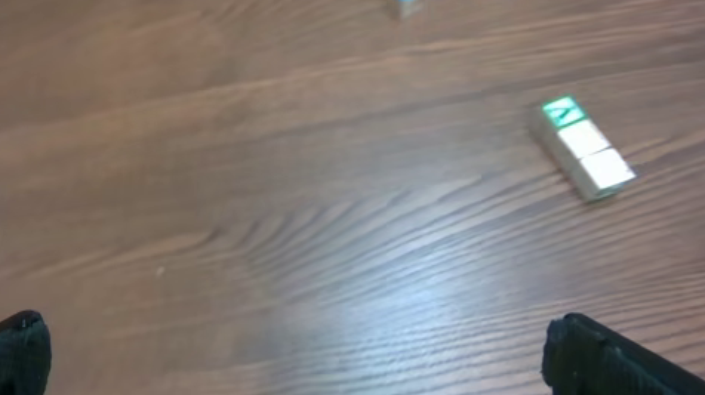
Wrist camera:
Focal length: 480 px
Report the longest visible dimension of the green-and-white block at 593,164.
It's about 95 millimetres long.
